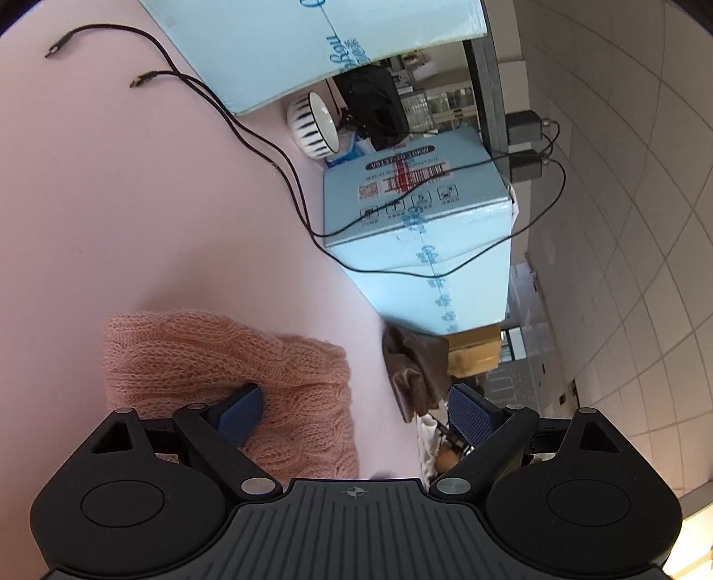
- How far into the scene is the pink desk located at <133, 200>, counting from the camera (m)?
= 0.169
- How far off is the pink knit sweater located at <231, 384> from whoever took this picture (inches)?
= 5.3
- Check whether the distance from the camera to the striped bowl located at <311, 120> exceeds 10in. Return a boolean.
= true
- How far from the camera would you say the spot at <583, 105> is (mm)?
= 2162
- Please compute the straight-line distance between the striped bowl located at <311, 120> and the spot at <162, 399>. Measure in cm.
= 41.6
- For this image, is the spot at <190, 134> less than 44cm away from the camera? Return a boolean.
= true
